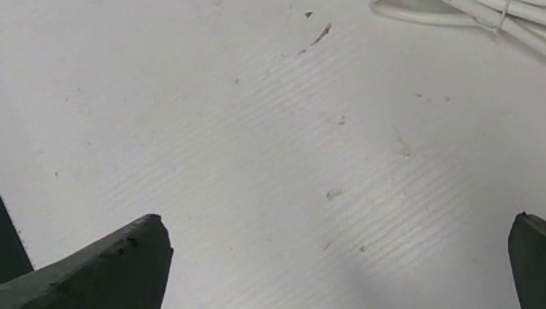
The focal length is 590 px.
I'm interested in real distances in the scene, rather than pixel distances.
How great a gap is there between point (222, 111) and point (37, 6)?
160 mm

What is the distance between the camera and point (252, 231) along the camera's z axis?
0.350 metres

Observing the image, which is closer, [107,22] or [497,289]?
[497,289]

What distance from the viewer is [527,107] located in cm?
31.4

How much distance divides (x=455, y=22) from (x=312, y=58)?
8.8 centimetres

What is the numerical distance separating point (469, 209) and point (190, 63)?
0.195m

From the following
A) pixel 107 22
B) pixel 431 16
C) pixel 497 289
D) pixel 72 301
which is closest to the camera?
pixel 72 301

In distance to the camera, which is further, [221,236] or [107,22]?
[107,22]

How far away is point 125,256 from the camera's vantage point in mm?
124

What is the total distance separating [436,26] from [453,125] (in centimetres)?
6.0

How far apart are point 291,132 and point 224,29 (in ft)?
0.269

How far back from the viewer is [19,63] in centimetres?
41.9

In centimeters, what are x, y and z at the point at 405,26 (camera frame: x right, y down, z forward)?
(8.0, -7.7, 34.3)

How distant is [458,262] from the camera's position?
0.312m

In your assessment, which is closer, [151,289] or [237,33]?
[151,289]

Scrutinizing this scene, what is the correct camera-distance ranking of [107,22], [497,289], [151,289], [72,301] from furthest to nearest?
[107,22], [497,289], [151,289], [72,301]

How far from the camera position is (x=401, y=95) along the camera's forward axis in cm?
33.6

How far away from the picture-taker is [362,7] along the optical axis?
0.353m

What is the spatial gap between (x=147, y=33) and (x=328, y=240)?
0.593 ft

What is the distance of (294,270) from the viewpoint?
33.9 centimetres

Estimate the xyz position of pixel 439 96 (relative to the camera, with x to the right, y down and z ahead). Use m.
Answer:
(0.097, -0.033, 0.330)

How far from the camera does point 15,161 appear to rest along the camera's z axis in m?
0.407

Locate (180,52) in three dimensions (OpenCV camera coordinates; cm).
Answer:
(-5.7, -6.5, 38.4)
